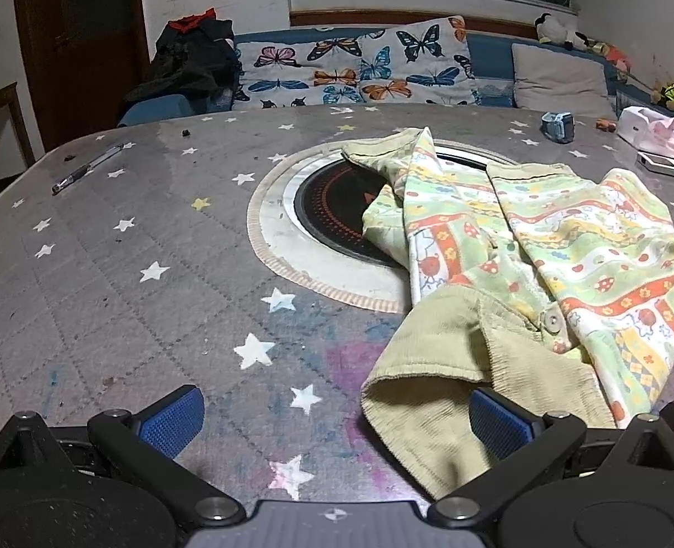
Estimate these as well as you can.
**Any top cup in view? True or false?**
false

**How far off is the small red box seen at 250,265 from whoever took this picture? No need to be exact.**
not in frame

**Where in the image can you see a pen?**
85,169

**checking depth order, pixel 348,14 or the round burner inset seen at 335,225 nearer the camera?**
the round burner inset seen at 335,225

